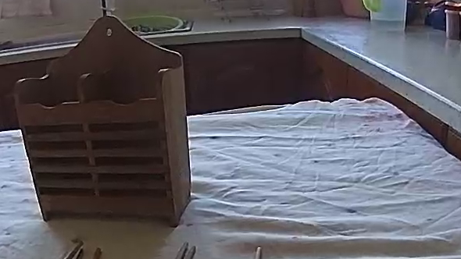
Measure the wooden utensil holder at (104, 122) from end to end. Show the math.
True span ≈ 18.8 cm
Endpoints: (95, 21), (108, 216)
Span in pixels = √((108 - 95)² + (216 - 21)²) = 195 px
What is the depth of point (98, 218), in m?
0.444
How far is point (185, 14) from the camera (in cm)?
190.9
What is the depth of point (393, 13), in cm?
132.2
